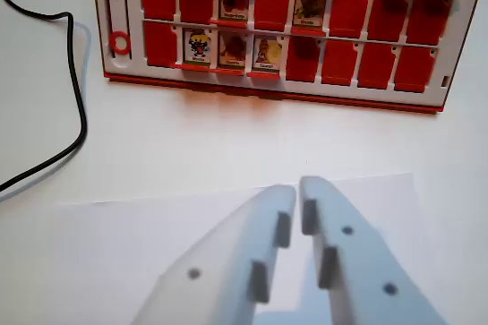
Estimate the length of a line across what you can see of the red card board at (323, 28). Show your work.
Physical span ≈ 30.4 cm
Endpoints: (100, 28), (466, 28)
Apparent span = 466 - 100 = 366 px
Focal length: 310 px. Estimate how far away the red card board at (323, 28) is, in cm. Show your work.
Distance = focal length * physical span / apparent span = 310 * 30.4 / 366 = 25.7 cm
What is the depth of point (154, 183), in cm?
25.6
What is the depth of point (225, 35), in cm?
26.7
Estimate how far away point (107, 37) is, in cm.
27.5
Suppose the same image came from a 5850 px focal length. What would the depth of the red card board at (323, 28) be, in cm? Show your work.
Distance = focal length * physical span / apparent span = 5850 * 30.4 / 366 = 485.9 cm
